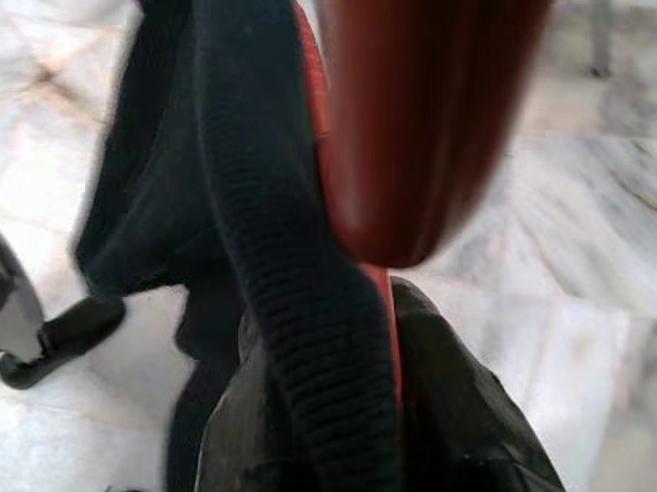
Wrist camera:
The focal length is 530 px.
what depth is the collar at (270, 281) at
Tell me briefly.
The distance from the camera to the collar at (270, 281) is 62 millimeters.
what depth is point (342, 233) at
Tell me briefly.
The distance from the camera to point (342, 233) is 68 millimeters.
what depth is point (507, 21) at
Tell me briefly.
The distance from the camera to point (507, 21) is 63 millimeters.
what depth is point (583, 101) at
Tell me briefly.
The distance from the camera to point (583, 101) is 1021 millimeters.
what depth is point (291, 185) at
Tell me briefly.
The distance from the camera to point (291, 185) is 67 millimeters.
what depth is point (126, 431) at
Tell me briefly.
The distance from the camera to point (126, 431) is 722 millimeters.
